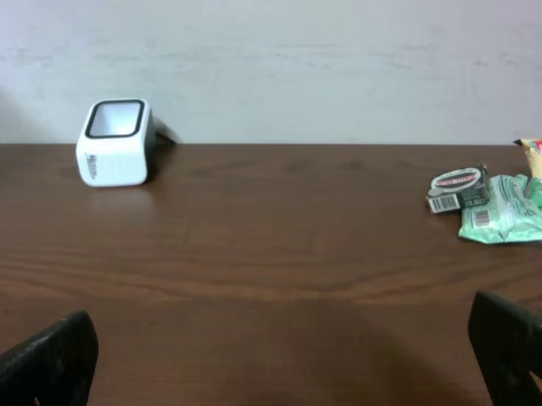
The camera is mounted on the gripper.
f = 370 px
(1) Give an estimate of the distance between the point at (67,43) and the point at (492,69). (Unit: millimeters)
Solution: 644
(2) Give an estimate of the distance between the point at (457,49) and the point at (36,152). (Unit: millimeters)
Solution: 682
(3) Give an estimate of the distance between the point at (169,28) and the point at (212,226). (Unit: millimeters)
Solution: 315
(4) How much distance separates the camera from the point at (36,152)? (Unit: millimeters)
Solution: 605
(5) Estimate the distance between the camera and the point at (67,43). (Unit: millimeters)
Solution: 551
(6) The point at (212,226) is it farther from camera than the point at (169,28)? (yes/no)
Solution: No
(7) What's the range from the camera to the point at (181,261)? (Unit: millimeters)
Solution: 368
